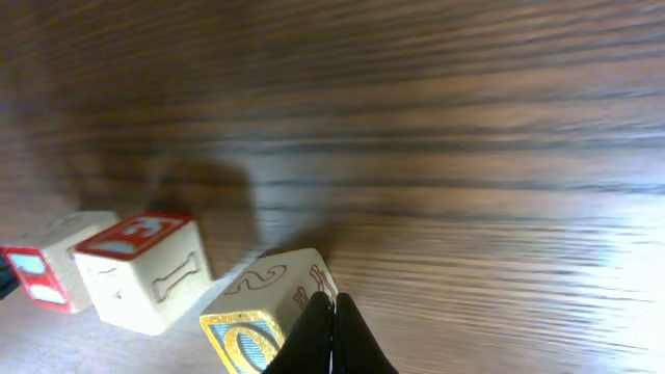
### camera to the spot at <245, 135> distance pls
106 mm.

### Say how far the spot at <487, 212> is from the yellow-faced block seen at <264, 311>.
63 mm.

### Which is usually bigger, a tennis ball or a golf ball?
A tennis ball is usually bigger than a golf ball.

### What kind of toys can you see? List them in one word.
Blocks

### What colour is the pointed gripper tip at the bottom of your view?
The gripper tip is black.

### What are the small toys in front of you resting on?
A wooden surface

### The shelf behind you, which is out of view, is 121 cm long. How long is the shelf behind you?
121 cm

